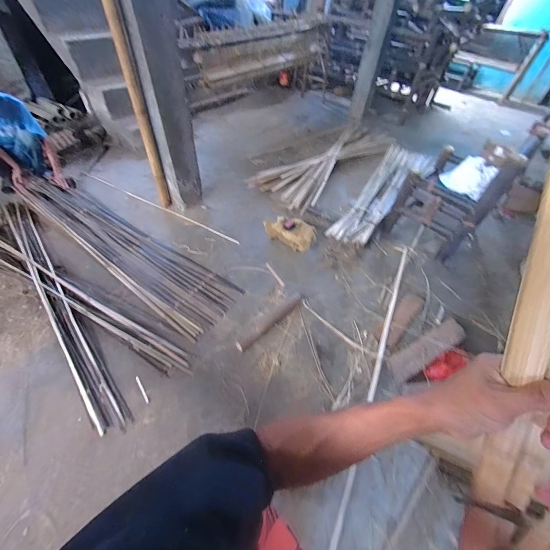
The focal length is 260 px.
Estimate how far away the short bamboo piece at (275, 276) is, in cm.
172.5
